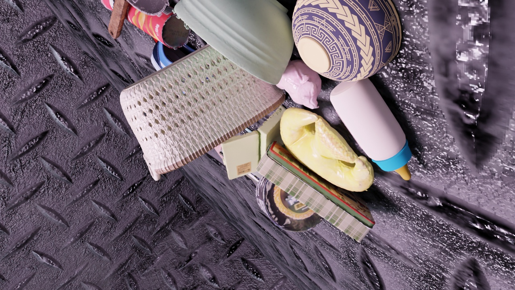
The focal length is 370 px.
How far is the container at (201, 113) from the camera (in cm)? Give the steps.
Edges: (147, 166), (282, 91)
Actual size ≈ 24.5 cm
Apparent size = √((282 - 147)² + (166 - 91)²) = 154 px
Depth = focal length · actual size / apparent size = 370 · 24.5 / 154 = 58.9 cm
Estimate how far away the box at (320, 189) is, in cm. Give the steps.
Edges: (264, 154), (370, 228)
Actual size ≈ 21.8 cm
Apparent size = √((370 - 264)² + (228 - 154)²) = 129 px
Depth = focal length · actual size / apparent size = 370 · 21.8 / 129 = 62.5 cm
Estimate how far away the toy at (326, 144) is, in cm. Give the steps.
Edges: (282, 113), (366, 190)
Actual size ≈ 17.4 cm
Apparent size = √((366 - 282)² + (190 - 113)²) = 114 px
Depth = focal length · actual size / apparent size = 370 · 17.4 / 114 = 56.5 cm
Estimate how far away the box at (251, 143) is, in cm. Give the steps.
Edges: (221, 150), (285, 109)
Actual size ≈ 14.6 cm
Apparent size = √((285 - 221)² + (150 - 109)²) = 76 px
Depth = focal length · actual size / apparent size = 370 · 14.6 / 76 = 71.1 cm
